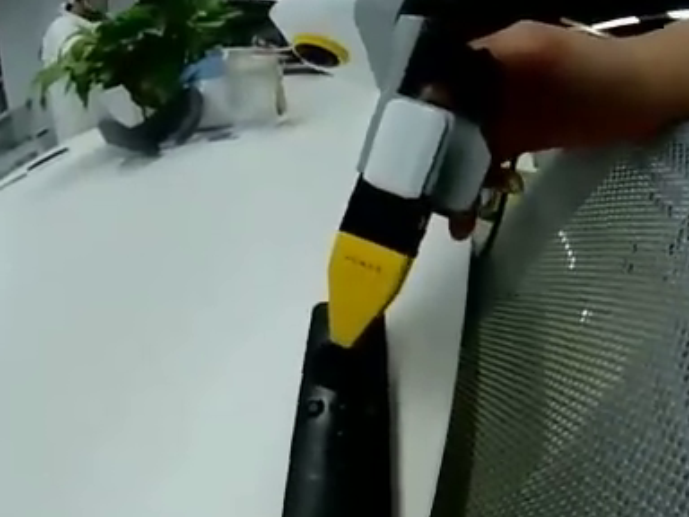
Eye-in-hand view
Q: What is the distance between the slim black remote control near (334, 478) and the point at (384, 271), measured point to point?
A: 7.2 centimeters
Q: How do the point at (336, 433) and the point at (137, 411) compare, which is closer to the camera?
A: The point at (336, 433)
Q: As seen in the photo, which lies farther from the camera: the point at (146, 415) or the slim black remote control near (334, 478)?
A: The point at (146, 415)
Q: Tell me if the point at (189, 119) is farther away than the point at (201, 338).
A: Yes
